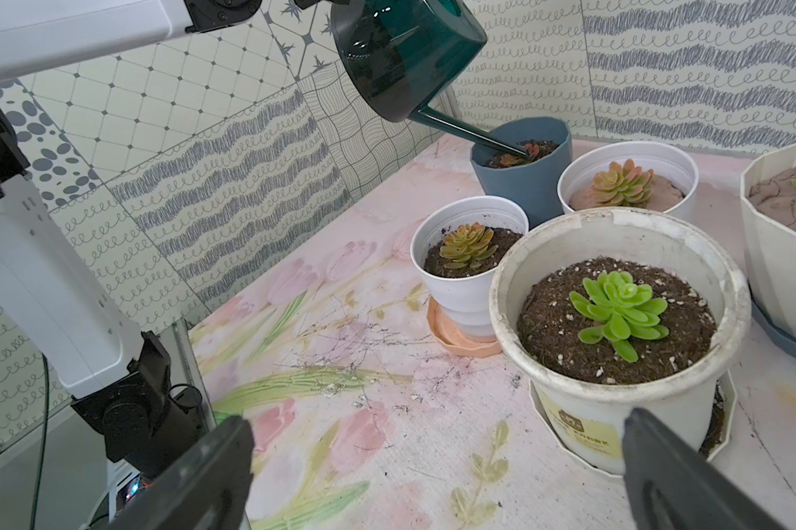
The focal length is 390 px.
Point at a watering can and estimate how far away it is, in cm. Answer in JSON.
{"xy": [409, 43], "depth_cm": 45.4}
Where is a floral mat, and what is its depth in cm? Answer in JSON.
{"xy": [362, 412], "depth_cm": 44.0}
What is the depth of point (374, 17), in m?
0.458
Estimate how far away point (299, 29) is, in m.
0.752
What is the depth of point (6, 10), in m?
0.280
